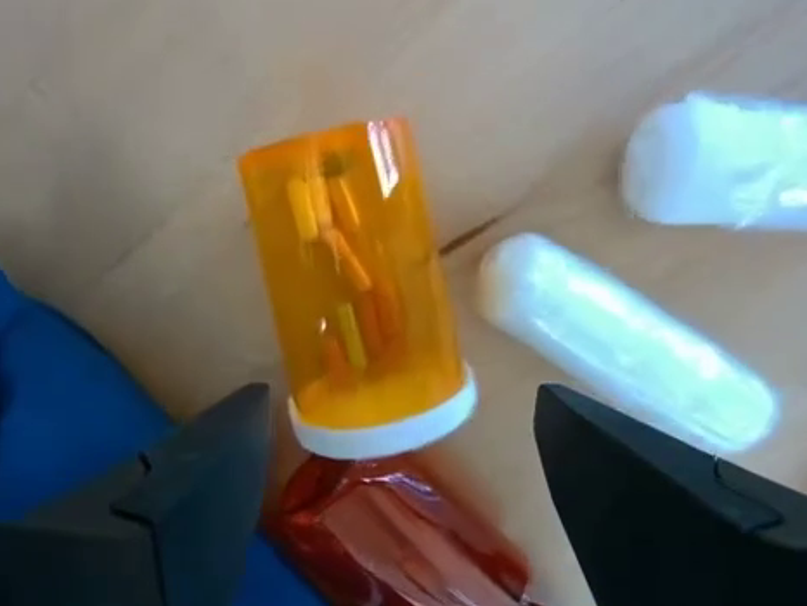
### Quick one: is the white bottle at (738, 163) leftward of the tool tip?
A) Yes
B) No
B

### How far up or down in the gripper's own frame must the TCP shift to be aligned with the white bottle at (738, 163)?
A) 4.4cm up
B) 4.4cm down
A

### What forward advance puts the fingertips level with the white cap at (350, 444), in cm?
0.9cm

